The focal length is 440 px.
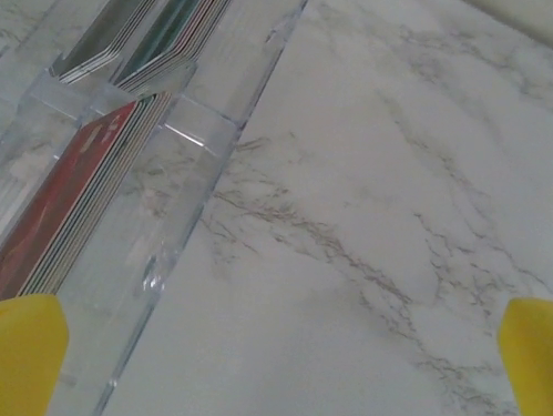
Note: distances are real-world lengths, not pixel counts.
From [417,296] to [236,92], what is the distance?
0.16 m

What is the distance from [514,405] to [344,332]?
12.8 cm

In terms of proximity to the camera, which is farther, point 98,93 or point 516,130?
point 516,130

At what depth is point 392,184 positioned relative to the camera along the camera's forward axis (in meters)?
0.27

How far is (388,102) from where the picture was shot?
0.28 meters

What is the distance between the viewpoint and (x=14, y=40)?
20.7 centimetres

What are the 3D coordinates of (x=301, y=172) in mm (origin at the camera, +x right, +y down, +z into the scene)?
(15, -21, 250)

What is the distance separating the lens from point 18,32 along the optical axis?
0.682 feet

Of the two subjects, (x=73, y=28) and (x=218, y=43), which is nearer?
(x=73, y=28)

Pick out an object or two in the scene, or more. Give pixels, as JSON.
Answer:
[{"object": "credit cards", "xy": [171, 21]}, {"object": "clear tray", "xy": [263, 53]}]

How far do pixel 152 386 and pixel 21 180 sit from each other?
4.38 inches

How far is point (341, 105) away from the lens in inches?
10.59

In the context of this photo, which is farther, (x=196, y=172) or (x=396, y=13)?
(x=396, y=13)

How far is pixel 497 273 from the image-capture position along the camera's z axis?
0.29 m

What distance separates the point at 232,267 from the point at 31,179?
104 mm

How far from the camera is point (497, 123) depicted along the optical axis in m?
0.32

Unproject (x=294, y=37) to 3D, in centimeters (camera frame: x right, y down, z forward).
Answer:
(1.1, -10.7, 26.6)

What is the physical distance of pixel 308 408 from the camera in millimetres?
225
